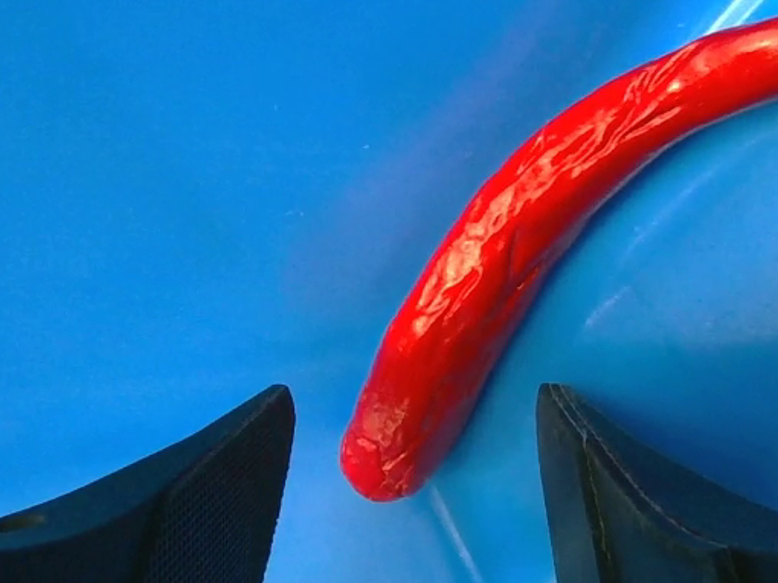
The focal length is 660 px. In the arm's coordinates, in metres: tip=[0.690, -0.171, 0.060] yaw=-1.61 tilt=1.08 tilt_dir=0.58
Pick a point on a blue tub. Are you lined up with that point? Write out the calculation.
Blue tub: pixel (156, 144)
Spot straight below the gripper: (436, 395)
Gap right in the image ≈ 0.002 m
Gap up in the image ≈ 0.049 m
Image right, in the arm's axes = (cos(yaw), sin(yaw)) = (cos(-1.61), sin(-1.61)) = (-0.039, -0.999)
Image up, in the arm's axes = (-sin(yaw), cos(yaw)) = (0.999, -0.039)
Move = gap right × image right + gap up × image up = 0.002 × (-0.039, -0.999) + 0.049 × (0.999, -0.039) = (0.049, -0.004) m
New position = tip + move = (0.690, -0.171) + (0.049, -0.004) = (0.739, -0.175) m
Distance to move = √(0.049² + (-0.004)²) = 0.049 m
Lined up (within 0.02 m)? 0.049 ≥ 0.02, so no
